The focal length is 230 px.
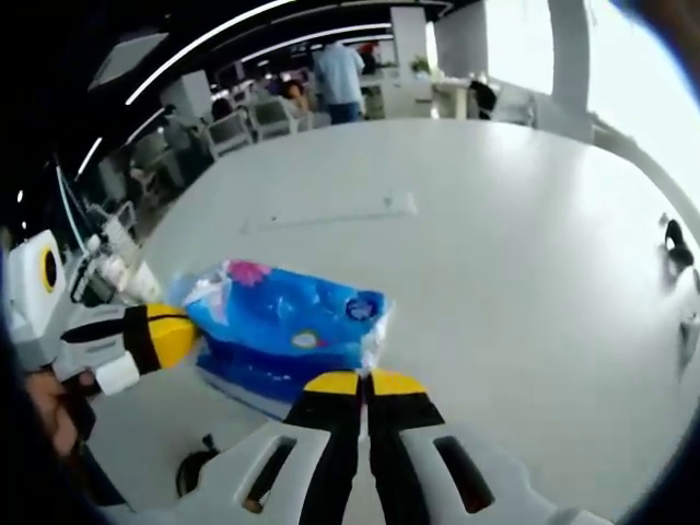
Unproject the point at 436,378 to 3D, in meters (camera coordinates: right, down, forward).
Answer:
(0.070, 0.103, 0.186)

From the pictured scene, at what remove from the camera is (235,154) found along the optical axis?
0.778 meters

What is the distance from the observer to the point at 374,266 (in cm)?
28.3

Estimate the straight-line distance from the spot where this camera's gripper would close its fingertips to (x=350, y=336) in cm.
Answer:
2.3

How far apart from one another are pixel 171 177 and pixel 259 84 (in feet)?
6.987

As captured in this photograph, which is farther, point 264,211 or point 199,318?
point 264,211

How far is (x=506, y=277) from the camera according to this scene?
24.1 cm

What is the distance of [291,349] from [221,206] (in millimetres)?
500

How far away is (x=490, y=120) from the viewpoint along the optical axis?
1.542 m

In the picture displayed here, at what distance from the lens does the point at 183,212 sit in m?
0.519

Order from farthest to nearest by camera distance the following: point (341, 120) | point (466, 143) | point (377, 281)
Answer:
point (341, 120) > point (466, 143) > point (377, 281)

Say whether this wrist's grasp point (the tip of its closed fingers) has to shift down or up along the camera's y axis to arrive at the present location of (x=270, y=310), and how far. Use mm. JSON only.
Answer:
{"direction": "up", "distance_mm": 24}

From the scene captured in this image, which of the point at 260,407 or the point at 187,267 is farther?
the point at 187,267

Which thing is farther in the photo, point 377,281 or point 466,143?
point 466,143

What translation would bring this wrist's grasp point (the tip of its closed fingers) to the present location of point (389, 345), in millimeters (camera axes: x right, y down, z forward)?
(17, 22, 88)

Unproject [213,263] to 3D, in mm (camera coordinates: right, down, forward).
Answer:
(-250, -5, 338)

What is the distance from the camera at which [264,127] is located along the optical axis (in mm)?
1932

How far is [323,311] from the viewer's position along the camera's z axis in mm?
150

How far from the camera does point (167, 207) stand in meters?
2.599

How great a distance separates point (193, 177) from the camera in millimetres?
2638

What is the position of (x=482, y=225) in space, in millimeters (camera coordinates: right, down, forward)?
(179, -59, 303)

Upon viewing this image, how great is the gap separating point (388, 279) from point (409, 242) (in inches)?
2.61

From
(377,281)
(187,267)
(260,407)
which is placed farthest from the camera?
(187,267)

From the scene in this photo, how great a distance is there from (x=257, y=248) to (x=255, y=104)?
90.80 inches

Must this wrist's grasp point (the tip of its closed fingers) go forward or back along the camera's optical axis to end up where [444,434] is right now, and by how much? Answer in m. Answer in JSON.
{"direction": "back", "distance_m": 0.073}

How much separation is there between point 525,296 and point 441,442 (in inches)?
9.34

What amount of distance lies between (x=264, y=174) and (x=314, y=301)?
0.521 m
